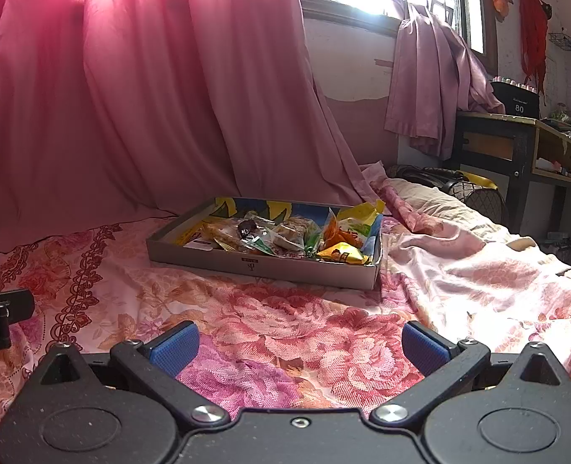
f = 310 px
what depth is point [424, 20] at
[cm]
77.8 cm.
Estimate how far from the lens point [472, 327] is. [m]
0.306 m.
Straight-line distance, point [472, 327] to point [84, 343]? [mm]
440 mm.
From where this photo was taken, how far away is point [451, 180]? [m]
0.690 m.
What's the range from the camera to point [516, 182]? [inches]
27.5 in.
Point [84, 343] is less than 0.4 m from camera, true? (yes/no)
Yes.
